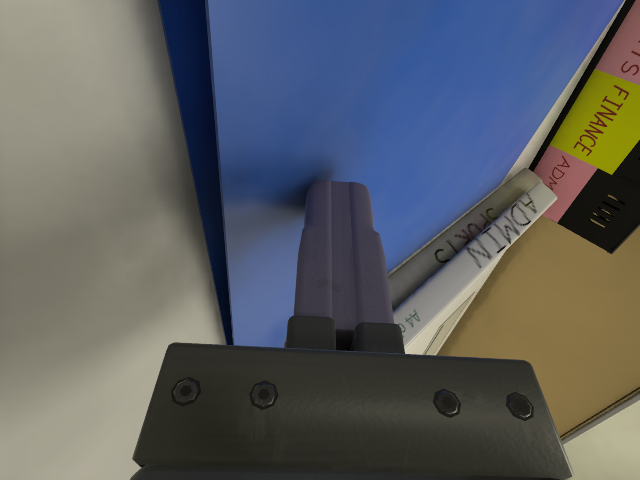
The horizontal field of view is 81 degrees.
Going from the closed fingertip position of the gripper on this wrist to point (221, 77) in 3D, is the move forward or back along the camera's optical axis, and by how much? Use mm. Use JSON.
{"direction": "back", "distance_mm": 54}

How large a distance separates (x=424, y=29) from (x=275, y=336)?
0.501ft

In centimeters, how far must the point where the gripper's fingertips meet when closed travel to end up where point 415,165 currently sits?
6.8

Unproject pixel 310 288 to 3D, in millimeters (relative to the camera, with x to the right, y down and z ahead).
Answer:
(-2, 12, 92)

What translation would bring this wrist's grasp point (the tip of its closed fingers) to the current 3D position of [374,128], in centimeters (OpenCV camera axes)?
(1.3, -2.5, 0.1)

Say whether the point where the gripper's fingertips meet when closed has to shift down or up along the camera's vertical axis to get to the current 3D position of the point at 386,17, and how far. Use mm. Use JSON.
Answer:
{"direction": "up", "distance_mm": 44}

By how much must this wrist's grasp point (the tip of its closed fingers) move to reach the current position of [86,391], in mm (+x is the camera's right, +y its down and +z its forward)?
(-87, 66, 1)

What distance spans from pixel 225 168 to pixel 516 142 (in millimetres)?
282

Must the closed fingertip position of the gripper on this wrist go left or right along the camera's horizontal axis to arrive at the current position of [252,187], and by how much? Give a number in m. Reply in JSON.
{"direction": "left", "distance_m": 0.025}

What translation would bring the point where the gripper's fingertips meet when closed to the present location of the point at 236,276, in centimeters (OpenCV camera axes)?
(-3.5, 2.6, 0.0)

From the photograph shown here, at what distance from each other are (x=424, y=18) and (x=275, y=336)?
15.5 cm

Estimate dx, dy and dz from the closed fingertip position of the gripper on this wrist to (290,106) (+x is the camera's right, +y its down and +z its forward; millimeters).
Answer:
(-13, -20, -35)

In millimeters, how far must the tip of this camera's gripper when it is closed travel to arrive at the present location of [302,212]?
13

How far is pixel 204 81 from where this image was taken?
0.304 feet

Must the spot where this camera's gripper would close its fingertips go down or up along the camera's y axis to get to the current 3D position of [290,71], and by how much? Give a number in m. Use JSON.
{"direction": "up", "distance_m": 0.025}

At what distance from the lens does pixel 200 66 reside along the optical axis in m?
0.090

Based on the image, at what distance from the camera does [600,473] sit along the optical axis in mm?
3204

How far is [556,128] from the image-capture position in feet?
1.312

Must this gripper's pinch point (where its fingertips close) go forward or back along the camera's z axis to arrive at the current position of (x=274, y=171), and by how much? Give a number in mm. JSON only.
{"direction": "back", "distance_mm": 23}

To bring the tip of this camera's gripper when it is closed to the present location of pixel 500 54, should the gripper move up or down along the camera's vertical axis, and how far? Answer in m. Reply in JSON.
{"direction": "up", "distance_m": 0.067}
